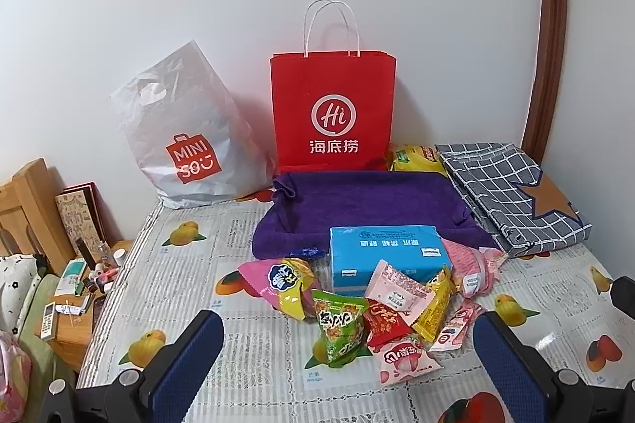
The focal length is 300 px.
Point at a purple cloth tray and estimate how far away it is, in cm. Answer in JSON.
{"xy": [368, 201], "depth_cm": 57.5}
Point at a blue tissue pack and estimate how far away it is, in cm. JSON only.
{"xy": [383, 250], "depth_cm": 38.1}
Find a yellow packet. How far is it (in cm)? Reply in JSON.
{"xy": [415, 158], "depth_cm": 64.6}
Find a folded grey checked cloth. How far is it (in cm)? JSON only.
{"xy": [515, 192], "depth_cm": 58.5}
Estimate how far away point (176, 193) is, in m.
0.523
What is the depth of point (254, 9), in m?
0.478
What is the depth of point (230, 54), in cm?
52.7
